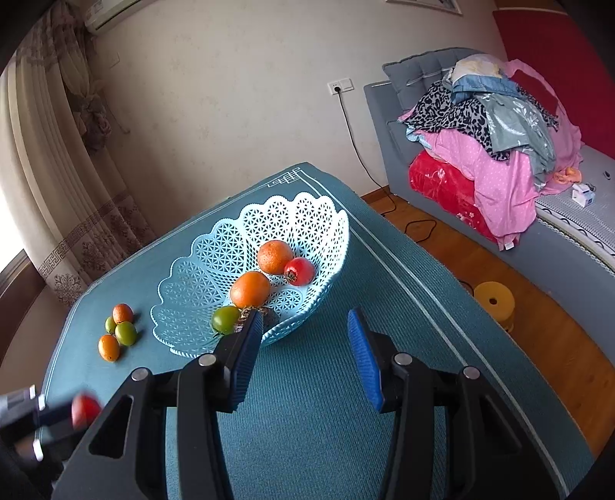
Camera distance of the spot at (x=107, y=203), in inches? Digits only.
34.5

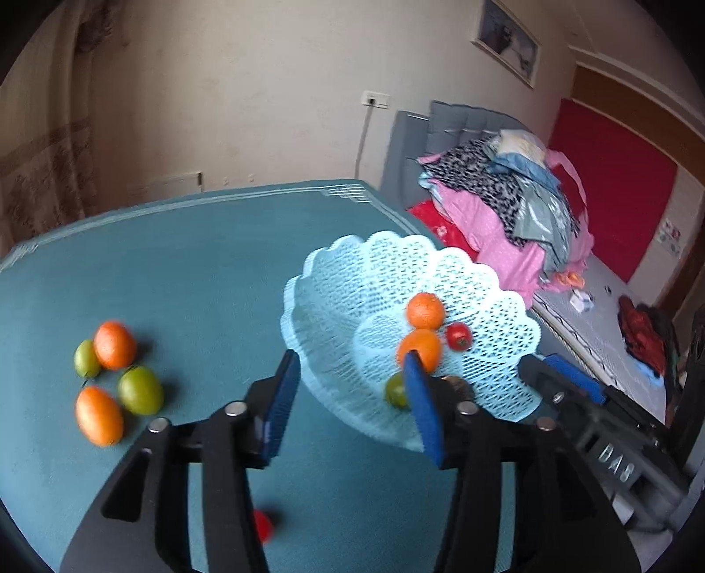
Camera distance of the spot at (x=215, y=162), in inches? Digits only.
44.8

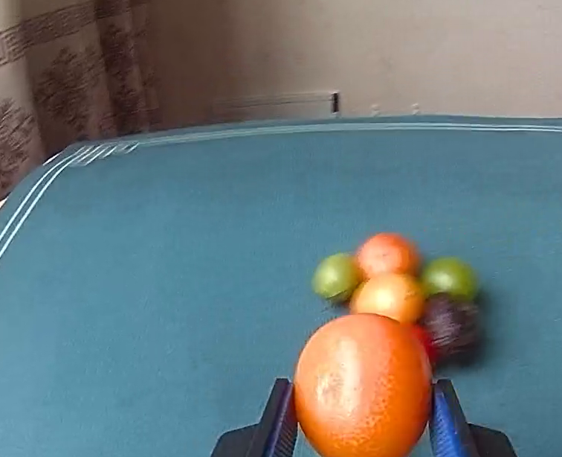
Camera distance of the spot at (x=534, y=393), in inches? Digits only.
8.4

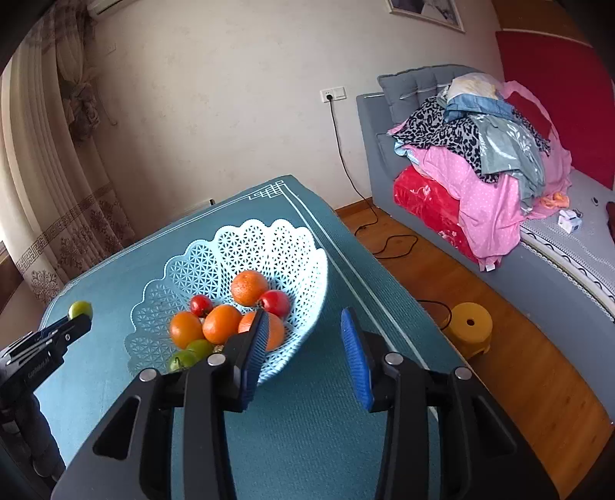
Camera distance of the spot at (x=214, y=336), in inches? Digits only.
7.5

